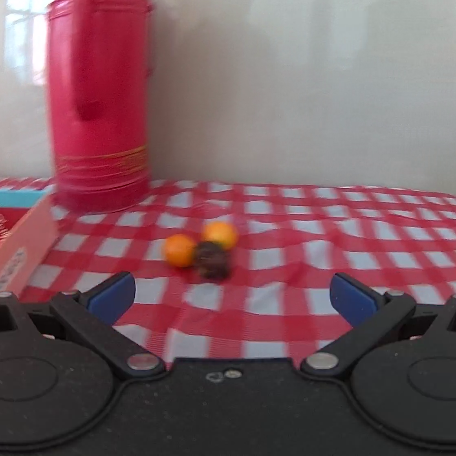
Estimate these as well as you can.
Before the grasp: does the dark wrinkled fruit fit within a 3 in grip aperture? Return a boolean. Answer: True
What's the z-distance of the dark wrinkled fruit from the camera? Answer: 10.3 in.
